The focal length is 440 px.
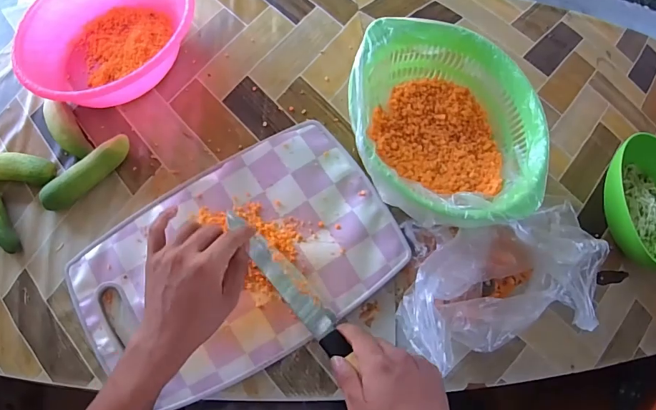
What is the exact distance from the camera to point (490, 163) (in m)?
0.497

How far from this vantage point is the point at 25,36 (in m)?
0.458

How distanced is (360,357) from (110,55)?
502mm

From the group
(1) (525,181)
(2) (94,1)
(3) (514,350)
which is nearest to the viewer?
(1) (525,181)

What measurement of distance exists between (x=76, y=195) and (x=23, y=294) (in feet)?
0.467

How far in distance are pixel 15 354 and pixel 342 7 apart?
25.74 inches

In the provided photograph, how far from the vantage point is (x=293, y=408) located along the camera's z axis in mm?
516

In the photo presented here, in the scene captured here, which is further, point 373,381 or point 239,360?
point 239,360

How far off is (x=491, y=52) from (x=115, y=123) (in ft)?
1.560

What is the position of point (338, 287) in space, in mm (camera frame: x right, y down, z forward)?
(13, 87, 465)

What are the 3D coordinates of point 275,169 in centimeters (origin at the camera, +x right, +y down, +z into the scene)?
(-6.0, -4.1, 50.2)

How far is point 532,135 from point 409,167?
15.2 centimetres

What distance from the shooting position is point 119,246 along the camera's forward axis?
1.499ft

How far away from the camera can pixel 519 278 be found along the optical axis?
50.8 cm

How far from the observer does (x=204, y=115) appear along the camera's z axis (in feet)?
1.749

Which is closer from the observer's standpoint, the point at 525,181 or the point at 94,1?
the point at 525,181

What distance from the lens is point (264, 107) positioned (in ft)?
1.792

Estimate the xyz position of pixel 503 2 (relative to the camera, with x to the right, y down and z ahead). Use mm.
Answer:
(322, -344, 669)

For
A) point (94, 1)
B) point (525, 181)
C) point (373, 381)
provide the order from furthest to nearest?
1. point (94, 1)
2. point (525, 181)
3. point (373, 381)

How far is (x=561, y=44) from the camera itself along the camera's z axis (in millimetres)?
664

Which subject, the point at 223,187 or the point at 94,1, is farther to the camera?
the point at 94,1

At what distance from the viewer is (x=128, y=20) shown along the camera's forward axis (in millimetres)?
560

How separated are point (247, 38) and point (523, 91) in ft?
1.208
